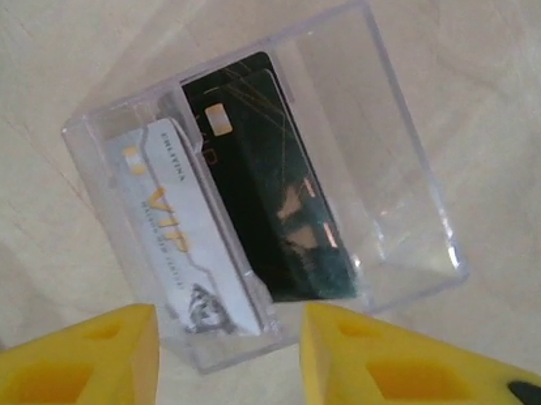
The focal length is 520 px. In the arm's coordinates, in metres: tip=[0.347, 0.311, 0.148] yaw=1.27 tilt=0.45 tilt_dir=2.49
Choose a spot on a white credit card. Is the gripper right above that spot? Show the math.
White credit card: at (199, 276)
Going straight down, the gripper lands at: (184, 224)
Offset right in the picture ≈ 0.006 m
Offset up in the picture ≈ -0.021 m
Picture right, in the arm's axes = (cos(yaw), sin(yaw)) = (cos(1.27), sin(1.27)) = (0.296, 0.955)
Picture up, in the arm's axes = (-sin(yaw), cos(yaw)) = (-0.955, 0.296)
Move = offset right × picture right + offset up × picture up = 0.006 × (0.296, 0.955) + (-0.021) × (-0.955, 0.296) = (0.022, 0.000) m
Target = tip + move = (0.347, 0.311) + (0.022, 0.000) = (0.369, 0.311) m
Length of the move = √(0.022² + 0.000²) = 0.022 m
Lined up (within 0.02 m)? 0.022 ≥ 0.02, so no
